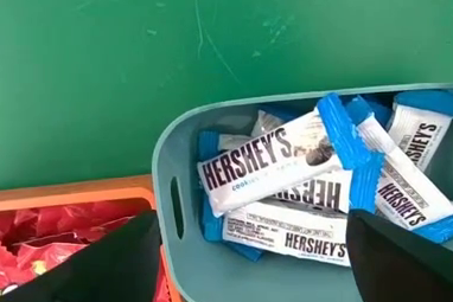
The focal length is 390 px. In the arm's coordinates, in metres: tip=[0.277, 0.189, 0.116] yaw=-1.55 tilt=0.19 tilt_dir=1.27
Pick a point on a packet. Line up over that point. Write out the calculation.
Packet: at (313, 146)
Spot straight below the gripper: (274, 153)
Error right in the image: about 0.018 m
Error up in the image: about 0.006 m
Image right, in the arm's axes = (cos(yaw), sin(yaw)) = (cos(-1.55), sin(-1.55)) = (0.021, -1.000)
Image up, in the arm's axes = (-sin(yaw), cos(yaw)) = (1.000, 0.021)
Move = error right * image right + error up * image up = 0.018 * (0.021, -1.000) + 0.006 * (1.000, 0.021) = (0.006, -0.018) m
Goal = tip + move = (0.277, 0.189) + (0.006, -0.018) = (0.283, 0.171) m
Length of the move = sqrt(0.006^2 + (-0.018)^2) = 0.019 m
Lined up before moving (within 0.02 m)? 0.019 < 0.02, so yes
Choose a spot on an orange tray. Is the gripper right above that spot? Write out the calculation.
Orange tray: at (132, 187)
Spot straight below the gripper: (274, 153)
Error right in the image: about -0.062 m
Error up in the image: about -0.013 m
Image right, in the arm's axes = (cos(yaw), sin(yaw)) = (cos(-1.55), sin(-1.55)) = (0.021, -1.000)
Image up, in the arm's axes = (-sin(yaw), cos(yaw)) = (1.000, 0.021)
Move = error right * image right + error up * image up = -0.062 * (0.021, -1.000) + (-0.013) * (1.000, 0.021) = (-0.014, 0.062) m
Goal = tip + move = (0.277, 0.189) + (-0.014, 0.062) = (0.263, 0.251) m
Length of the move = sqrt((-0.014)^2 + 0.062^2) = 0.064 m
Lined up (within 0.02 m)? 0.064 >= 0.02, so no
